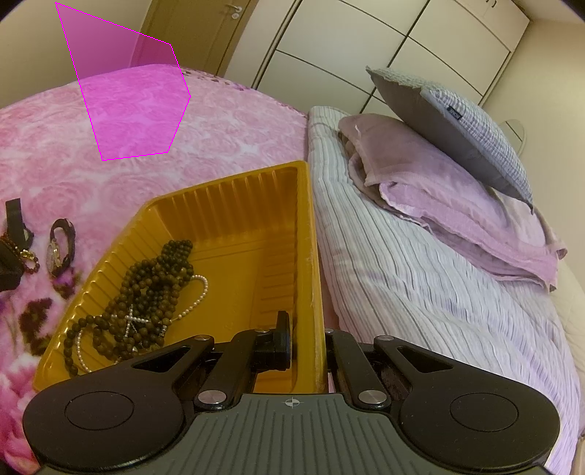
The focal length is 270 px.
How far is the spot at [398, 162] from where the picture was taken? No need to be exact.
0.44m.
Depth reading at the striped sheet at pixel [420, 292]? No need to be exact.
0.29m.
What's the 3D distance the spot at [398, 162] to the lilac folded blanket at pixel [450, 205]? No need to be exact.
0.13m.
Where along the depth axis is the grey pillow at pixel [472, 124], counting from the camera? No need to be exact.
0.37m.
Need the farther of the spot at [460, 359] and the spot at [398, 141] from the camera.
The spot at [398, 141].
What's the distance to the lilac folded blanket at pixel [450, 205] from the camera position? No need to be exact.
0.43m.
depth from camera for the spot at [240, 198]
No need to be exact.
0.30m.
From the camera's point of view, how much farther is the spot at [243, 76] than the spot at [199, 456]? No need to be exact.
1.81m.
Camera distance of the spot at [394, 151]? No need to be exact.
0.47m.
